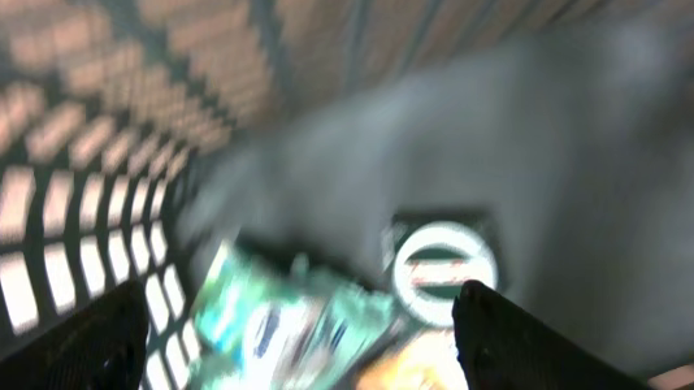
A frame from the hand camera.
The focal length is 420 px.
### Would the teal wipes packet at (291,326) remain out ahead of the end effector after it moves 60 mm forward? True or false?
True.

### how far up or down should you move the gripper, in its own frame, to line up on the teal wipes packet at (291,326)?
114 mm down.

